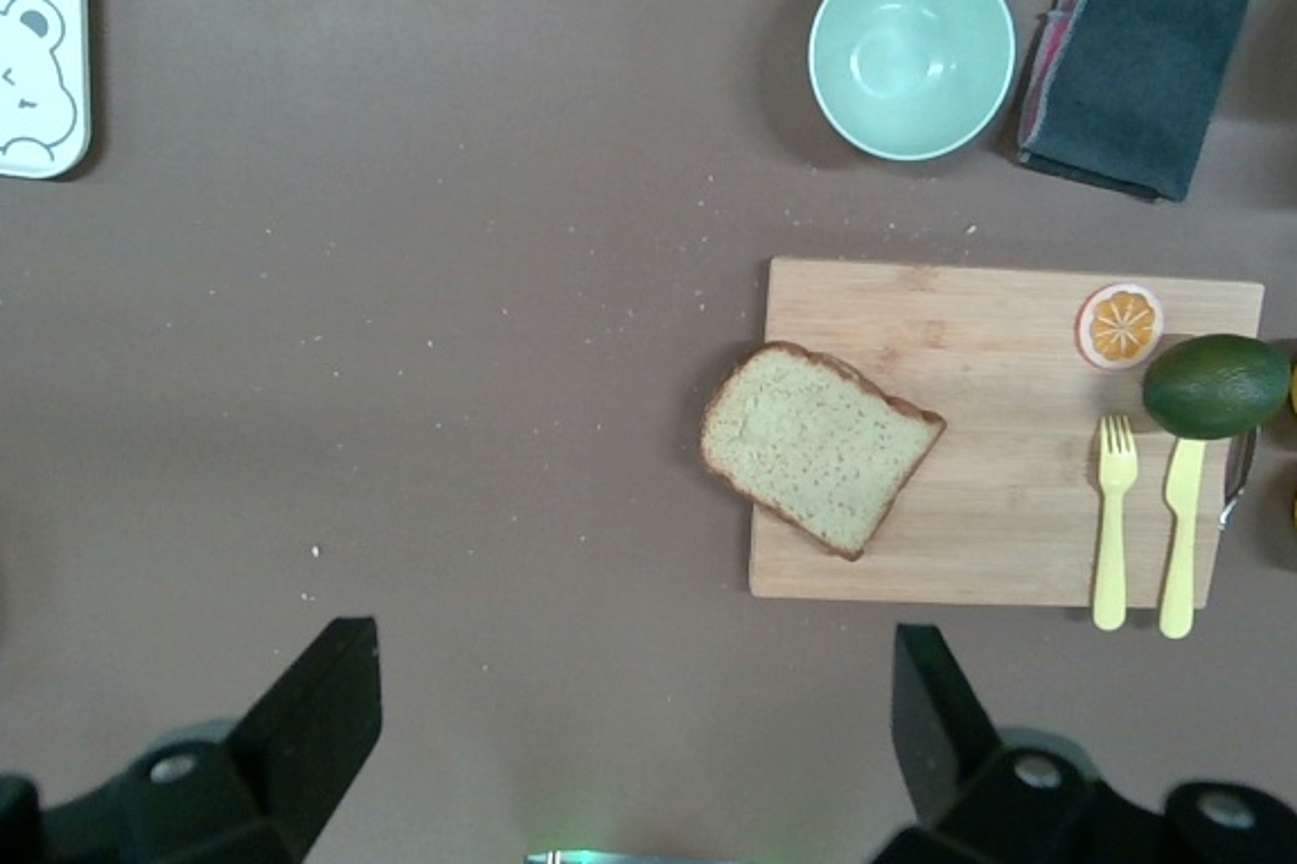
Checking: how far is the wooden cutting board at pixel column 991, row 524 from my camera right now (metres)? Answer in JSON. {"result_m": 0.605}
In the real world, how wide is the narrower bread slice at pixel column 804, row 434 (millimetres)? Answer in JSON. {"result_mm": 137}
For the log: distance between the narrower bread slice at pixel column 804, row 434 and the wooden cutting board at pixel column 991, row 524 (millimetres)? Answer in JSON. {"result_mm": 155}
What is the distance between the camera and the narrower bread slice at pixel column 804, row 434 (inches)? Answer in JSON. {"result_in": 22.4}
